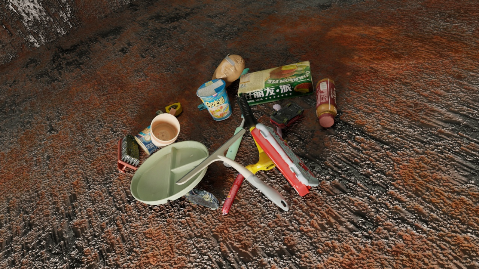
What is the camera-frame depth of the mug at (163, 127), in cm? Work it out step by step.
Edge pixels: (171, 108), (171, 143)
Actual span across the line of sight ≈ 10.5 cm
Span in pixels = 143 − 108 = 35 px
Focal length ≈ 340 px
Depth = focal length × actual span / span in pixels = 340 × 10.5 / 35 = 102.0 cm
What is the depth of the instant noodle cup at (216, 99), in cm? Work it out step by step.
Edge pixels: (211, 80), (220, 120)
Actual span across the line of sight ≈ 13.5 cm
Span in pixels = √((220 − 211)² + (120 − 80)²) = 41 px
Depth = focal length × actual span / span in pixels = 340 × 13.5 / 41 = 112.0 cm
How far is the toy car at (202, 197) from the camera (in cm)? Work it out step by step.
Edge pixels: (185, 194), (219, 205)
Actual span across the line of sight ≈ 8.8 cm
Span in pixels = √((219 − 185)² + (205 − 194)²) = 36 px
Depth = focal length × actual span / span in pixels = 340 × 8.8 / 36 = 83.1 cm
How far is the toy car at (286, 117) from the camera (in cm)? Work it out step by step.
Edge pixels: (273, 124), (300, 107)
Actual span across the line of sight ≈ 9.3 cm
Span in pixels = √((300 − 273)² + (124 − 107)²) = 32 px
Depth = focal length × actual span / span in pixels = 340 × 9.3 / 32 = 98.8 cm
